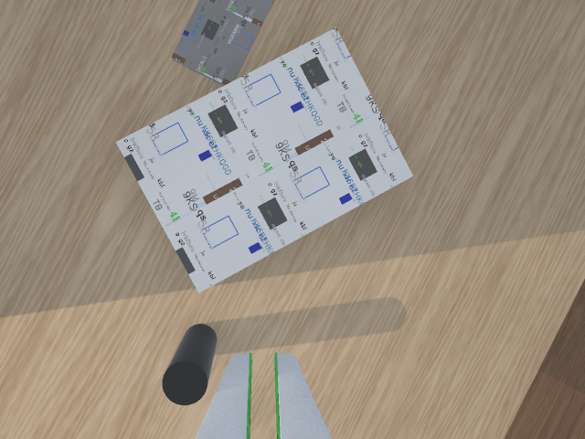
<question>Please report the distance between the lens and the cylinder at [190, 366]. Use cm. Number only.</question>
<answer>22.1</answer>
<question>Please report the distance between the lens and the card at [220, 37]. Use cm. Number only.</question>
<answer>29.5</answer>
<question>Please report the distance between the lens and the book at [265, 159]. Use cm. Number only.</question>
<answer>28.0</answer>
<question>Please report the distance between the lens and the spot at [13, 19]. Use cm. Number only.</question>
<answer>27.5</answer>
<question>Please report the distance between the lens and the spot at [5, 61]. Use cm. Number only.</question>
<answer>27.4</answer>
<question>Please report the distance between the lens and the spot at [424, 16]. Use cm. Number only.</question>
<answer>31.8</answer>
